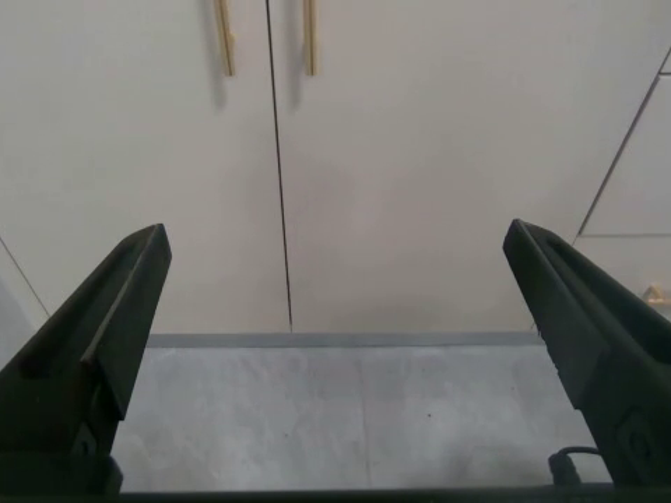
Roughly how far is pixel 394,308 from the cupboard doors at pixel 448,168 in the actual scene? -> 26.1 cm
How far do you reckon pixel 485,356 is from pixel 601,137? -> 47.3 cm
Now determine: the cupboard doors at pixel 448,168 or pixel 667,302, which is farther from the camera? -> pixel 667,302
